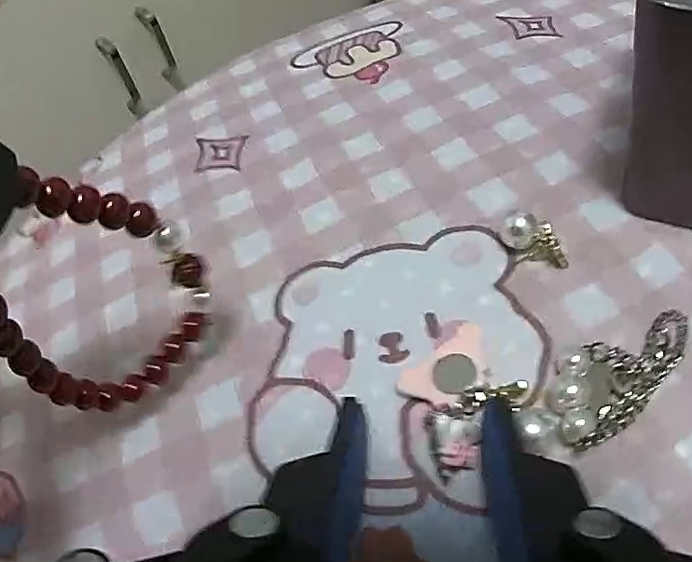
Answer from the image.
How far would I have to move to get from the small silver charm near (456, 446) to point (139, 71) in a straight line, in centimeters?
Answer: Straight line: 67.0 centimeters.
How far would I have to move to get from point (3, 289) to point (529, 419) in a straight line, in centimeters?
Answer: Straight line: 20.0 centimeters.
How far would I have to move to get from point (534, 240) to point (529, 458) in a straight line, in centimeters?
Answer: Straight line: 7.1 centimeters.
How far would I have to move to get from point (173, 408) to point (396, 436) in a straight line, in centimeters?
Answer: Straight line: 6.2 centimeters.
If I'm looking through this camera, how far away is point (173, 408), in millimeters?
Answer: 149 millimeters from the camera.
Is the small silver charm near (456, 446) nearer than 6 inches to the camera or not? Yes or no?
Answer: Yes
